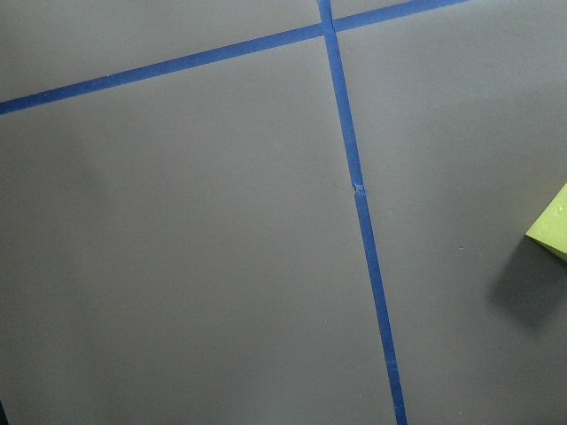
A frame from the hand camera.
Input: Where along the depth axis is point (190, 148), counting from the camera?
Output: approximately 35.3 centimetres
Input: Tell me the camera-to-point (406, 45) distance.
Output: approximately 32.9 centimetres
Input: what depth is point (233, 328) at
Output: approximately 38.0 centimetres
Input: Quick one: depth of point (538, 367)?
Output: approximately 37.0 centimetres
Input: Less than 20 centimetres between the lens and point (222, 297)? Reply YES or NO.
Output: NO
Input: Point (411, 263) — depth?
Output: approximately 36.0 centimetres
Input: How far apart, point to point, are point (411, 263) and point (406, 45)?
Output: approximately 18.1 centimetres
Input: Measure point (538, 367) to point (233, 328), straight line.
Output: approximately 27.8 centimetres
